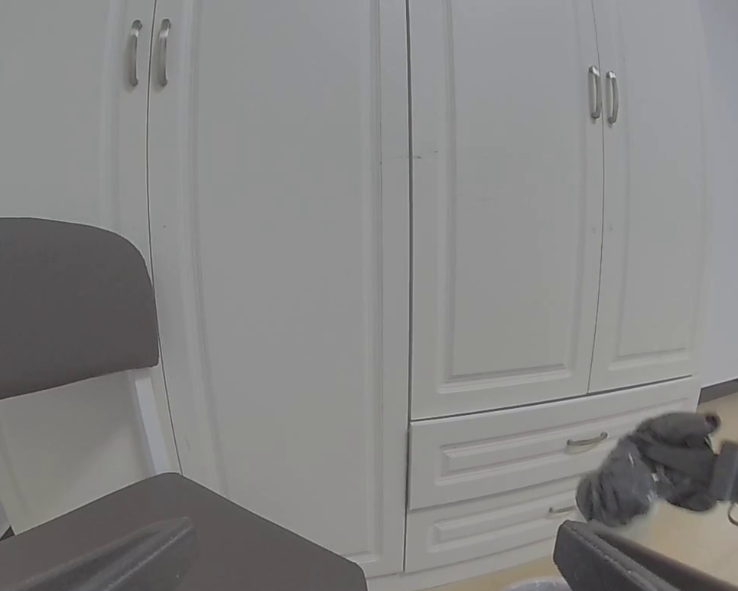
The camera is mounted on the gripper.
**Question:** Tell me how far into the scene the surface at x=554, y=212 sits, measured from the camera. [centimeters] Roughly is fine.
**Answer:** Roughly 68 cm.

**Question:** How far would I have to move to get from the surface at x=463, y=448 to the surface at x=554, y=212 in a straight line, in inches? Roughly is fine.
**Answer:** Roughly 18 in.

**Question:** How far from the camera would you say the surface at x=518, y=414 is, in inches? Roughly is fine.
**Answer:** Roughly 28 in.

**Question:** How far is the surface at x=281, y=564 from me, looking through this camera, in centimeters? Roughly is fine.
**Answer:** Roughly 34 cm.

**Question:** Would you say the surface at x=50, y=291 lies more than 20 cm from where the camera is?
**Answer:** Yes.

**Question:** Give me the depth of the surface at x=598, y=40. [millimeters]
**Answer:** Roughly 655 mm.

